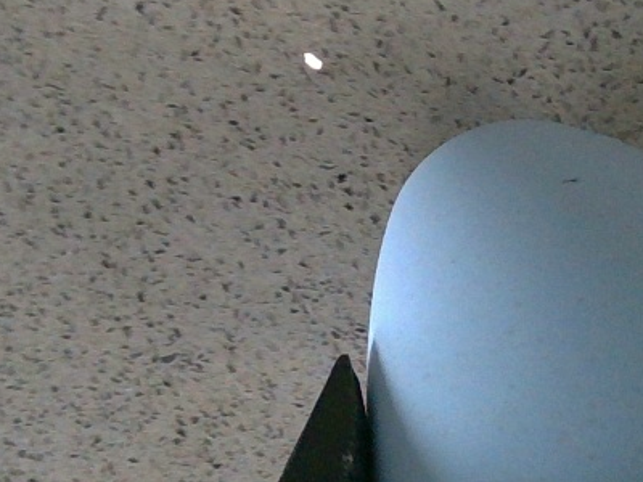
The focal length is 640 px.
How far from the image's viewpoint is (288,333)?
177 millimetres

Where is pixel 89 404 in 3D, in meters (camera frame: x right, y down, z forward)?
(-0.068, 0.048, 0.185)

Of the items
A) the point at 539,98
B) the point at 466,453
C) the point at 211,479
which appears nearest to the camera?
the point at 466,453

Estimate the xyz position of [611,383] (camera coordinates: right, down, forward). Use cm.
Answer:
(2.7, 1.3, 6.1)

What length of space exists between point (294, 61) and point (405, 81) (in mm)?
29

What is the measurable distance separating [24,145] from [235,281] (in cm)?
7.2

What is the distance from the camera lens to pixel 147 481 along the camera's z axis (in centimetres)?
18.6

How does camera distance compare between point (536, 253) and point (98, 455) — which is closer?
point (536, 253)

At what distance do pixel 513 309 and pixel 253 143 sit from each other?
0.365 feet

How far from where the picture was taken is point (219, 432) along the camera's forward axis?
182mm

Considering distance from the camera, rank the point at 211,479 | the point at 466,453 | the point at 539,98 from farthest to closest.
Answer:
the point at 211,479 → the point at 539,98 → the point at 466,453

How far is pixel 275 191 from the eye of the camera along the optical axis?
17.3 centimetres

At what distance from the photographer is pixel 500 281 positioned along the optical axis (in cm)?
7.9

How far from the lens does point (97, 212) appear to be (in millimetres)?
179

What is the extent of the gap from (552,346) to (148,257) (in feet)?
0.436

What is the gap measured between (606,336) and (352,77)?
0.117 m

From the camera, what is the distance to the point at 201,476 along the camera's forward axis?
18.4 centimetres

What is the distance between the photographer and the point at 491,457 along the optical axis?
6.2 cm

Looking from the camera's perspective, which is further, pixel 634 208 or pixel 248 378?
pixel 248 378

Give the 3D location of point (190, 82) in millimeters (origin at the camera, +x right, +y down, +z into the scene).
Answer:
(-35, -43, 172)

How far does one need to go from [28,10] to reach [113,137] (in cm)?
4.3

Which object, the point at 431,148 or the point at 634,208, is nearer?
the point at 634,208

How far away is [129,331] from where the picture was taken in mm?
181
